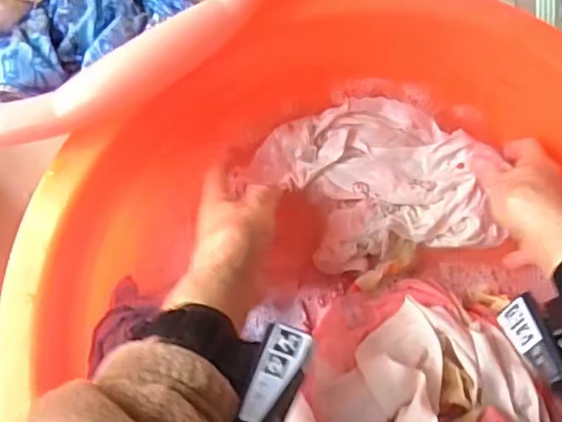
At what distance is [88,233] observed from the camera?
1.505ft

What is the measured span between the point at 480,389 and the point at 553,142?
231mm

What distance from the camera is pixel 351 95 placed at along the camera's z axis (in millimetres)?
525

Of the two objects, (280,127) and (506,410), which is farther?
(280,127)

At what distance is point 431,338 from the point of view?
0.411m

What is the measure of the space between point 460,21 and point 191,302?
0.295 m

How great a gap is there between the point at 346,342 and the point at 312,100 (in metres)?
0.225

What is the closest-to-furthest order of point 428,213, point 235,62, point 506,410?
point 506,410
point 235,62
point 428,213

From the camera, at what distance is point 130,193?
48.6 cm

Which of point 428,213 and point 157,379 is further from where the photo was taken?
point 428,213

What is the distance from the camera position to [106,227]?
0.479 m

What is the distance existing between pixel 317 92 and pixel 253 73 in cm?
7.5

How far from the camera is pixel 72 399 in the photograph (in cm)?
28.4

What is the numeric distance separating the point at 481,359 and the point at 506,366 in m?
0.024

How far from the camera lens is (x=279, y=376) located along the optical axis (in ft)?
1.104

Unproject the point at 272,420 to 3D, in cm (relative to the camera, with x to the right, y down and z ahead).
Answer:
(-0.3, 11.9, 32.9)

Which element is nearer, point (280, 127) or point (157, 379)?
point (157, 379)

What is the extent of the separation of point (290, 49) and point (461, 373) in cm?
28.2

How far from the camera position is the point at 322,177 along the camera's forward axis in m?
0.528

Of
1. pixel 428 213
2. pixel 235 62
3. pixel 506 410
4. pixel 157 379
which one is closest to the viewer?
pixel 157 379

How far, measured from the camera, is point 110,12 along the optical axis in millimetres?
472

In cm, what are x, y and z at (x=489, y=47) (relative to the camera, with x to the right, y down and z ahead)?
(17.3, -13.4, 44.9)

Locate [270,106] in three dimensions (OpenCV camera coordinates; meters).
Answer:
(-0.005, -0.094, 0.523)
